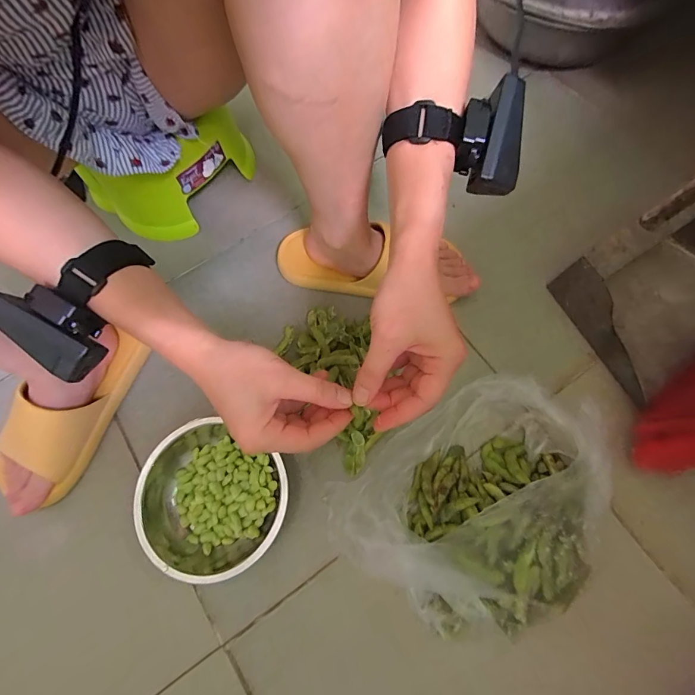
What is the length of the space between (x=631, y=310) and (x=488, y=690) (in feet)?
1.490

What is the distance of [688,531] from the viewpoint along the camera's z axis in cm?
38.3

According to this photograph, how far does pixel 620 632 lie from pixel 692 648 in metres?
0.061

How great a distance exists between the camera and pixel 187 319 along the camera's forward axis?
26.7 centimetres

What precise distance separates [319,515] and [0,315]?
0.324 m

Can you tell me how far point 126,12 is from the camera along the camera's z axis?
0.270m

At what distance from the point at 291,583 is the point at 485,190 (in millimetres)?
409

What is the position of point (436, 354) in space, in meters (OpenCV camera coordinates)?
(0.060, 0.005, 0.252)

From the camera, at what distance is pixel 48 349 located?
0.243 m

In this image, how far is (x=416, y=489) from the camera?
1.323 feet

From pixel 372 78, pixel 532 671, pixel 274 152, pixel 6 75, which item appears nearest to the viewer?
pixel 372 78

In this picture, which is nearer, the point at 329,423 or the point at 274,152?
the point at 329,423

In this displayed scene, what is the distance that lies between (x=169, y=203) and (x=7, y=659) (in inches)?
26.12

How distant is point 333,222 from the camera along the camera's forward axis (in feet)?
1.255

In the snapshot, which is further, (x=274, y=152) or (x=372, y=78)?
(x=274, y=152)

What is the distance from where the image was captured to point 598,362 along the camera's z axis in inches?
17.56

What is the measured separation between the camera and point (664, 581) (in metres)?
0.377

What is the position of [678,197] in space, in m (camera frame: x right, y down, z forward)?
(0.329, -0.149, 0.371)

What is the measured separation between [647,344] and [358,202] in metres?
0.393

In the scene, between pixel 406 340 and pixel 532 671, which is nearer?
pixel 406 340

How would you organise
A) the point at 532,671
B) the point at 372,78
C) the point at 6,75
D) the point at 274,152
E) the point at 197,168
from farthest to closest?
the point at 274,152
the point at 197,168
the point at 532,671
the point at 6,75
the point at 372,78

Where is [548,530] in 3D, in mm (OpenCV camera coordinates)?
(189, 172, 349)

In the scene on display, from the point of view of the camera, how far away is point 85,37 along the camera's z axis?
28.1cm
